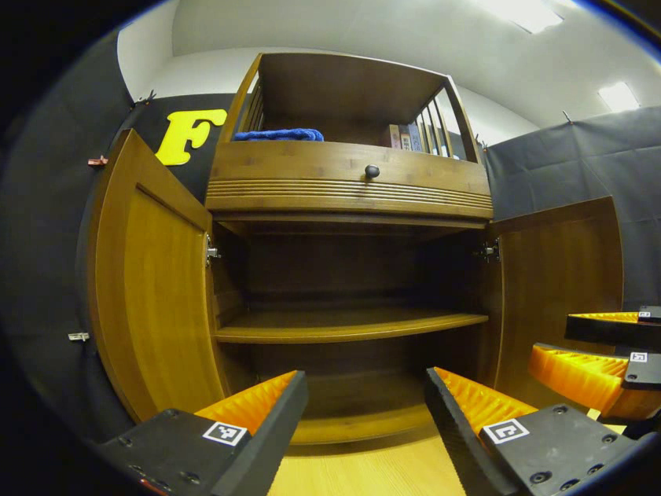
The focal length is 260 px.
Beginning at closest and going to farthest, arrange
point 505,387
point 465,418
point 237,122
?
point 465,418
point 505,387
point 237,122

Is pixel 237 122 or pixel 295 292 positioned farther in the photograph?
pixel 295 292

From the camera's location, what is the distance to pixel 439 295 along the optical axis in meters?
0.670

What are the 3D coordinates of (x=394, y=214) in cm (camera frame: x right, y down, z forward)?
(11.5, -6.9, 44.3)

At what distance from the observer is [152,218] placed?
18.4 centimetres

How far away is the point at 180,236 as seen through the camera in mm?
262

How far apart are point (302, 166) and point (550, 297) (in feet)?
1.643

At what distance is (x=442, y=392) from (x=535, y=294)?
14.84 inches

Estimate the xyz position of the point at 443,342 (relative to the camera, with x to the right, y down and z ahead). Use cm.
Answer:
(32.2, 31.2, 62.7)

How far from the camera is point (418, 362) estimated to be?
0.773 m

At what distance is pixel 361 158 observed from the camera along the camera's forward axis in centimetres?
44.2

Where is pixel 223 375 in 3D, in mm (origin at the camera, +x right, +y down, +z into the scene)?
(-197, 249, 363)

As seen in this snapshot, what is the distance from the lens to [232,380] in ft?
1.350

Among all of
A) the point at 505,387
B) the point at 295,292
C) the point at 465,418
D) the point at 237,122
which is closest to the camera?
the point at 465,418

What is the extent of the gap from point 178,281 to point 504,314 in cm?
55.0

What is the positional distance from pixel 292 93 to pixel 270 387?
2.917ft

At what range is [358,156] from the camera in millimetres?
442

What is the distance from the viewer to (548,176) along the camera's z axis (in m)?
0.817

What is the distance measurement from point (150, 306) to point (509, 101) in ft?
8.723

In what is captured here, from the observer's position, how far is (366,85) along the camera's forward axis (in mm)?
645

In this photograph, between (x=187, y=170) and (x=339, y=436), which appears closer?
(x=339, y=436)

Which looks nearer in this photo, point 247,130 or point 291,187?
point 291,187

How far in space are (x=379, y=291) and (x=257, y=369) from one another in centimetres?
51.6
